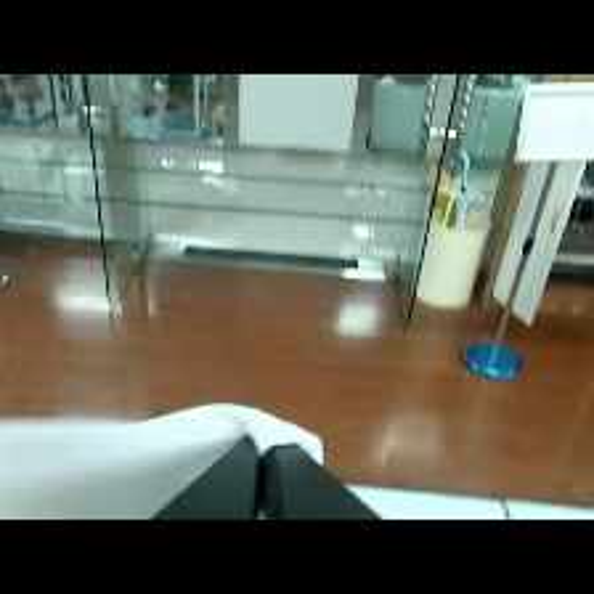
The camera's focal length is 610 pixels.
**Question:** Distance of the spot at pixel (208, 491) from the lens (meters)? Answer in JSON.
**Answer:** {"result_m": 0.143}

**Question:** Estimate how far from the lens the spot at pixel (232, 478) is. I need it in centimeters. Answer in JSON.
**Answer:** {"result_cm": 15.2}

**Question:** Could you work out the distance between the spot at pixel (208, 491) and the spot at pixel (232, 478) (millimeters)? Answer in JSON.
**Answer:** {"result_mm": 10}

